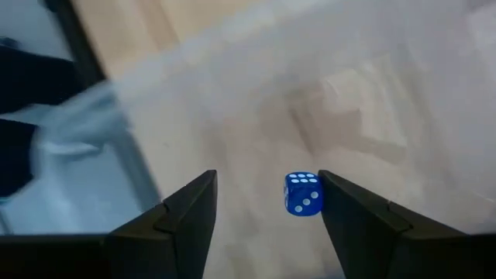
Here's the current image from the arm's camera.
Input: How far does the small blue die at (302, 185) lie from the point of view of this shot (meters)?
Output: 0.102 meters
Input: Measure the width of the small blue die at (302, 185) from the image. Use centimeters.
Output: 1.5 centimeters
